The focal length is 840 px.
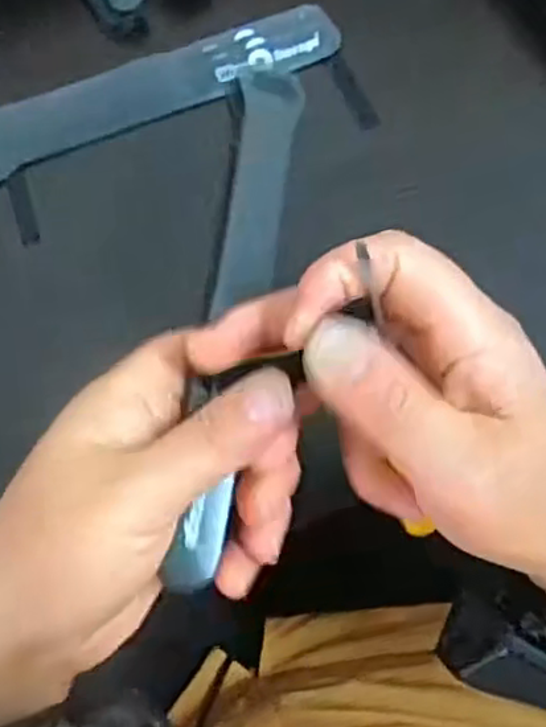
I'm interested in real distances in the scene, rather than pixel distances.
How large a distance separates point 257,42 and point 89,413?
25.5cm

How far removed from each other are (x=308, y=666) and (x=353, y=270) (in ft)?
0.85

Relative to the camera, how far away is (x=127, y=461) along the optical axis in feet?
0.84

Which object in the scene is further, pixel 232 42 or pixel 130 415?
pixel 232 42

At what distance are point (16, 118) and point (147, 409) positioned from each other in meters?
0.22

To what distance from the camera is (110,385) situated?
0.908 feet

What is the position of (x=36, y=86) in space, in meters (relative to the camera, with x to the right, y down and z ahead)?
(-0.123, -0.144, 0.444)

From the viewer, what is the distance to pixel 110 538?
252 millimetres

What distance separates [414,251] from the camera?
247 mm

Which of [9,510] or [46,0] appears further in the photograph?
[46,0]

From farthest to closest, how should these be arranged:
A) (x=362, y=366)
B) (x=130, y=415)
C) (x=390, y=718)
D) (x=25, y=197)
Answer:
(x=25, y=197) > (x=390, y=718) > (x=130, y=415) > (x=362, y=366)

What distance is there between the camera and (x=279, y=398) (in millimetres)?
262

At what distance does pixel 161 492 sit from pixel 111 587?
0.03 meters

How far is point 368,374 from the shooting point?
9.53 inches

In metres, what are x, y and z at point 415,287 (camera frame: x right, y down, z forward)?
(0.042, -0.022, 0.247)

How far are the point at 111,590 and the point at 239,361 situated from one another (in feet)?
0.26

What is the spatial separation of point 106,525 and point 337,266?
0.339ft

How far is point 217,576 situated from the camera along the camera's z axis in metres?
0.28

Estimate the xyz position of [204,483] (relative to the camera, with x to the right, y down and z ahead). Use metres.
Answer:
(-0.021, 0.037, 0.261)

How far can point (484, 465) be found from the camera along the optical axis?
24.3cm

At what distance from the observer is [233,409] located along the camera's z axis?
0.866 ft

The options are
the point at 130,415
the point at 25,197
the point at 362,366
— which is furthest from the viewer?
the point at 25,197

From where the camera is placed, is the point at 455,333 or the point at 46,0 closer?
the point at 455,333
